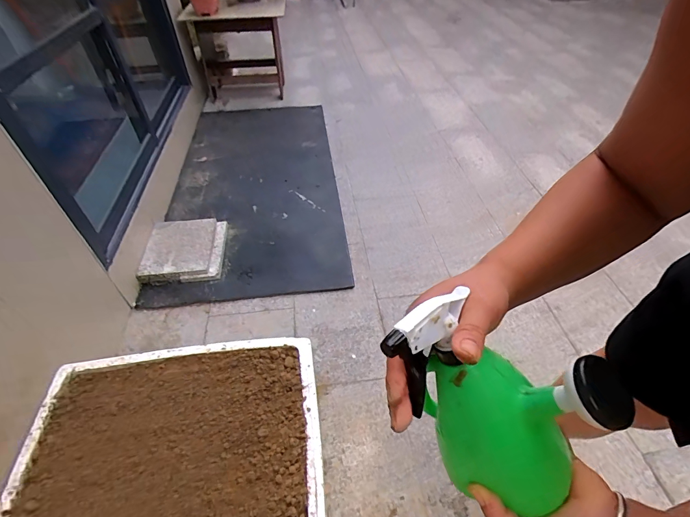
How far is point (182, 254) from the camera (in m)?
1.444
